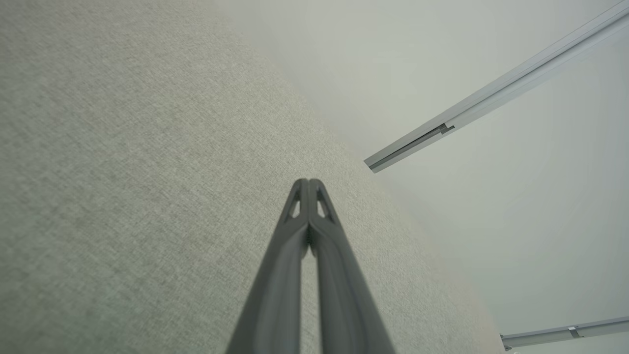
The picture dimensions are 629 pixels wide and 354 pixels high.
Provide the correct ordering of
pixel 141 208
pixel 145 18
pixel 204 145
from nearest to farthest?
pixel 141 208 < pixel 204 145 < pixel 145 18

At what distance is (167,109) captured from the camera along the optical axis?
18.4 centimetres

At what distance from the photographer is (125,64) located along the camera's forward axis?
17.9cm

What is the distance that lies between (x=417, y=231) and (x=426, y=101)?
36.7 cm

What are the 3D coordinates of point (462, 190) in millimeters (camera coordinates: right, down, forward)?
(468, 63, 745)

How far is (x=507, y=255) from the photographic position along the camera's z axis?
0.823 m

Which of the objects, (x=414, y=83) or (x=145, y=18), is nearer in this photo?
(x=145, y=18)

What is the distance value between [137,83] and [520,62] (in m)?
0.735

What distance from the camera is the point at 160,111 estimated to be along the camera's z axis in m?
0.180

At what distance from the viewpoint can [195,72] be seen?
0.229 m

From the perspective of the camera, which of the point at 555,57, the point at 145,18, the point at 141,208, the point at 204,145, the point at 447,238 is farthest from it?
the point at 447,238

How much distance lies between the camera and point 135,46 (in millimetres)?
194

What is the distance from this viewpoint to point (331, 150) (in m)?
0.350

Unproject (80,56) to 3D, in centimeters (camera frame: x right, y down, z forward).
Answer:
(-16.0, -7.9, 15.7)

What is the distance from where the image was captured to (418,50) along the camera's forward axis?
57.3 centimetres

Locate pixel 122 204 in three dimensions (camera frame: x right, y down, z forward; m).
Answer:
(-0.109, 0.019, 0.135)

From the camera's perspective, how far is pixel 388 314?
0.248 meters

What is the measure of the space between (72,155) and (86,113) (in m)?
0.031

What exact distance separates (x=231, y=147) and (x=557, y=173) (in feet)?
2.858

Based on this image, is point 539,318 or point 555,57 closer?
point 555,57

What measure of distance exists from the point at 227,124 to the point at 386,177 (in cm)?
65.7

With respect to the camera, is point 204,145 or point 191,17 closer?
point 204,145

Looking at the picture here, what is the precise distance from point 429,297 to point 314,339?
0.232 meters
